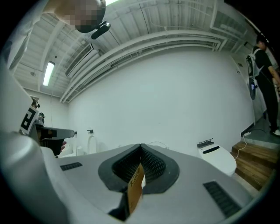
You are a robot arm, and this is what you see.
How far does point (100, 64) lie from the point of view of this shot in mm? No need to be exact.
That's 1213 mm.
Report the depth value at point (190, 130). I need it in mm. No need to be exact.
Point (190, 130) sits about 893 mm away.
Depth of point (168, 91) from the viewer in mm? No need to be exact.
Maybe 1065 mm.
